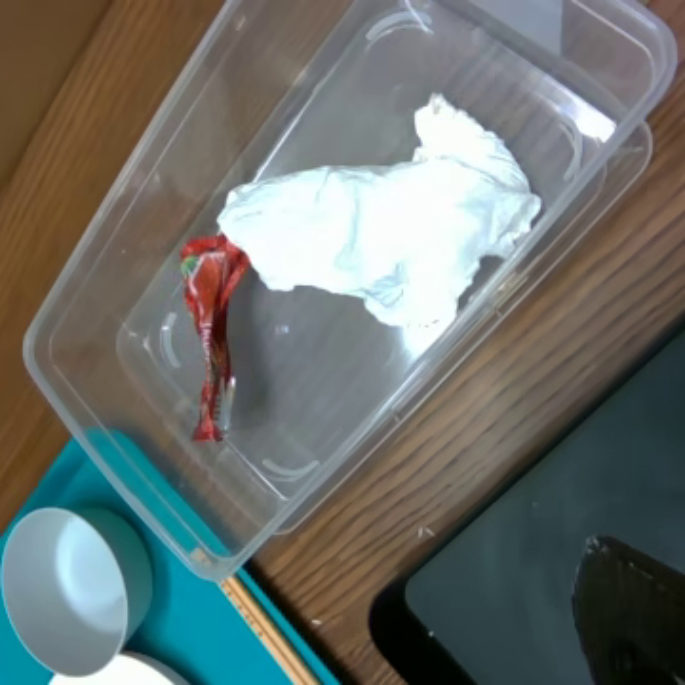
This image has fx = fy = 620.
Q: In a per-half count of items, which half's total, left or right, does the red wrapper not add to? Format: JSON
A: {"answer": "right"}
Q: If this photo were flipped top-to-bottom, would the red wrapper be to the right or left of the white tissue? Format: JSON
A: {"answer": "left"}
